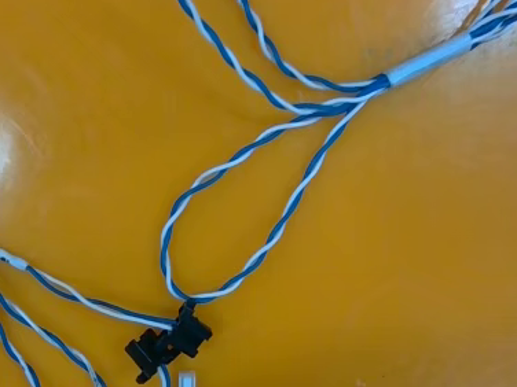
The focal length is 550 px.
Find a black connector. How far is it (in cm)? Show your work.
Pixel: (149, 353)
Endpoints: (138, 366), (199, 322)
Span in pixels = √((199 − 138)² + (366 − 322)²) = 75 px
Real span ≈ 1.9 cm
Depth = focal length × real span / span in pixels = 550 × 1.9 / 75 = 13.9 cm
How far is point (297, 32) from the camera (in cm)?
12.7
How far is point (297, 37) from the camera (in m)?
0.127
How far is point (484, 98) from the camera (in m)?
0.130
